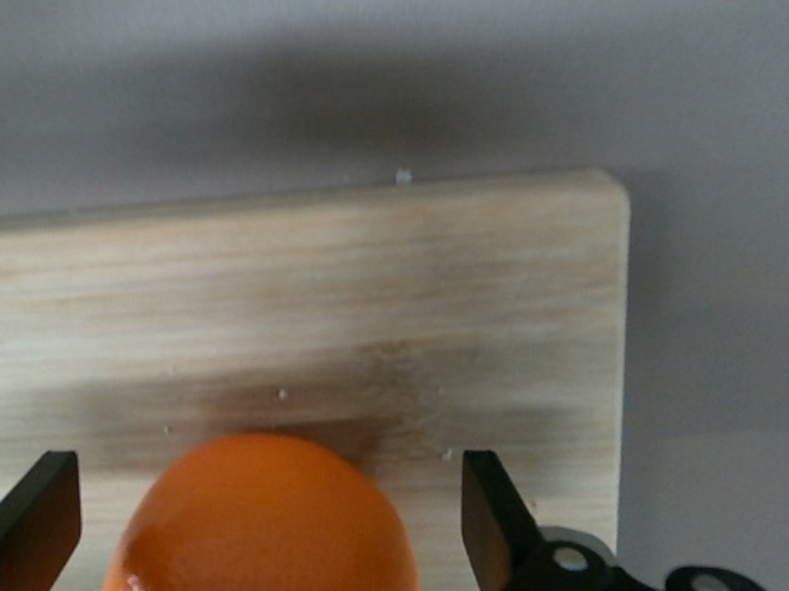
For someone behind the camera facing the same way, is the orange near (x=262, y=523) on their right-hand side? No.
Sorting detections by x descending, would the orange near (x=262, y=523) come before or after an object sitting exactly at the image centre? After.
